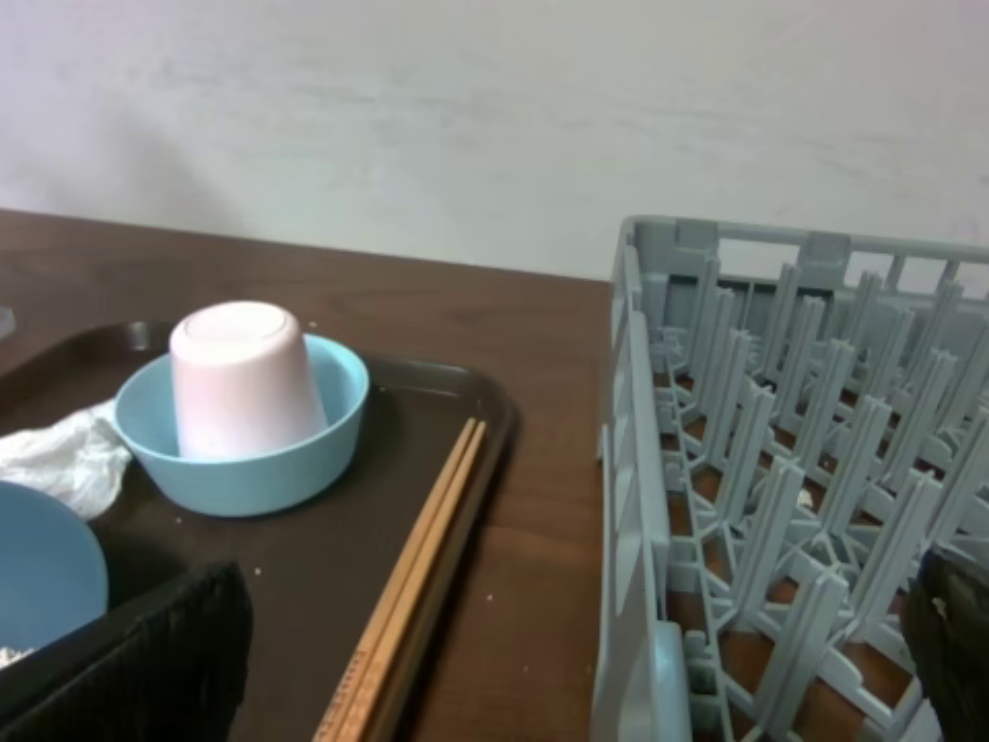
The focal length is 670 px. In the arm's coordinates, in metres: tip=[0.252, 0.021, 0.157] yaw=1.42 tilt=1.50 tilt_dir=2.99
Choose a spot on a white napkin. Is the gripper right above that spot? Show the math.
White napkin: pixel (66, 460)
Spot straight below the gripper: below the picture
Error right in the picture ≈ -0.236 m
Error up in the picture ≈ 0.191 m
Picture right, in the arm's axes = (cos(yaw), sin(yaw)) = (cos(1.42), sin(1.42)) = (0.150, 0.989)
Picture up, in the arm's axes = (-sin(yaw), cos(yaw)) = (-0.989, 0.150)
Move = error right * picture right + error up * picture up = -0.236 * (0.150, 0.989) + 0.191 * (-0.989, 0.150) = (-0.224, -0.205) m
Goal = tip + move = (0.252, 0.021) + (-0.224, -0.205) = (0.028, -0.184) m
Distance to move = sqrt((-0.224)^2 + (-0.205)^2) = 0.304 m
Lined up (within 0.02 m)? 0.304 >= 0.02, so no
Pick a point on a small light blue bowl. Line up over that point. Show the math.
Small light blue bowl: pixel (240, 487)
Spot straight below the gripper: below the picture
Error right in the picture ≈ -0.145 m
Error up in the picture ≈ 0.175 m
Picture right, in the arm's axes = (cos(yaw), sin(yaw)) = (cos(1.42), sin(1.42)) = (0.150, 0.989)
Picture up, in the arm's axes = (-sin(yaw), cos(yaw)) = (-0.989, 0.150)
Move = error right * picture right + error up * picture up = -0.145 * (0.150, 0.989) + 0.175 * (-0.989, 0.150) = (-0.195, -0.117) m
Goal = tip + move = (0.252, 0.021) + (-0.195, -0.117) = (0.057, -0.096) m
Distance to move = sqrt((-0.195)^2 + (-0.117)^2) = 0.227 m
Lined up to begin with (within 0.02 m)? 0.227 >= 0.02, so no
